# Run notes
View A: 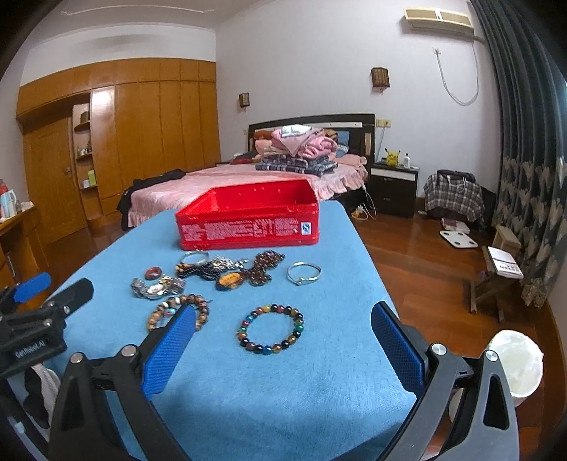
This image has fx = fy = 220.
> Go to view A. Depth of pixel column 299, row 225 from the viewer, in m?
0.34 m
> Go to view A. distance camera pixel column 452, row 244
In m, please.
1.31 m
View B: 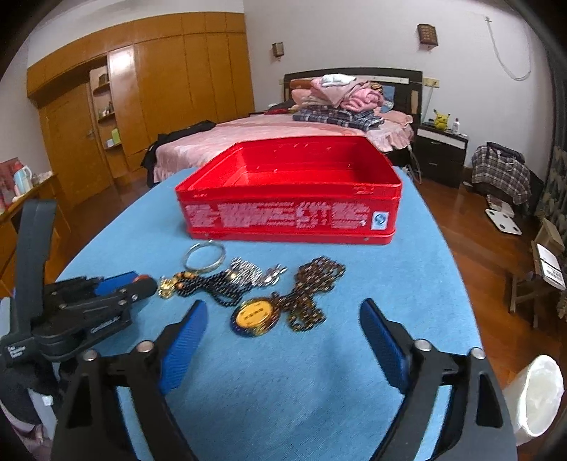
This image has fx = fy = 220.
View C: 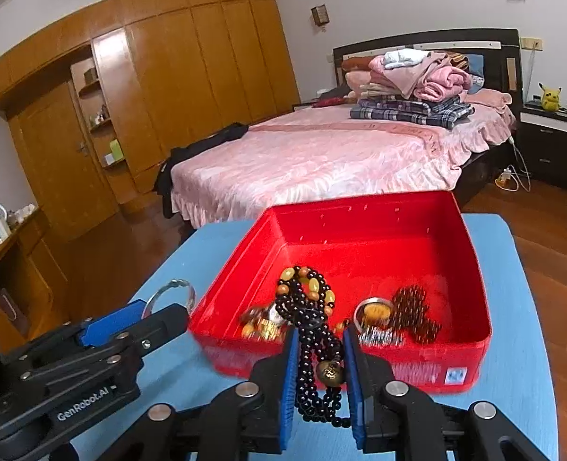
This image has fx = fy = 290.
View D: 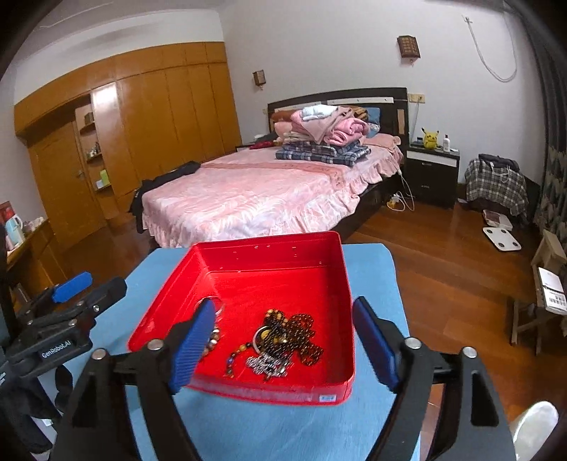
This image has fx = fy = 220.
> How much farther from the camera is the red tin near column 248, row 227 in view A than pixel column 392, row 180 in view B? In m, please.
0.14 m
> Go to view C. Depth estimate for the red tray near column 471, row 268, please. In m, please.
0.21 m
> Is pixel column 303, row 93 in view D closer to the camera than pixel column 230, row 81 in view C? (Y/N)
Y
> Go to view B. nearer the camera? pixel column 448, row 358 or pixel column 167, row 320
pixel column 448, row 358
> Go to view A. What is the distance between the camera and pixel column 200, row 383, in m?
0.14 m
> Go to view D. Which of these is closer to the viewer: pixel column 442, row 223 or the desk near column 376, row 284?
the desk near column 376, row 284
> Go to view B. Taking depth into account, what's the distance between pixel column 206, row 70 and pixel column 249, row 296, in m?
3.67 m
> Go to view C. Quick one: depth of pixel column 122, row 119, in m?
2.58 m
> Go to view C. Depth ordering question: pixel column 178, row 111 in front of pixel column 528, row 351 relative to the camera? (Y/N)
N
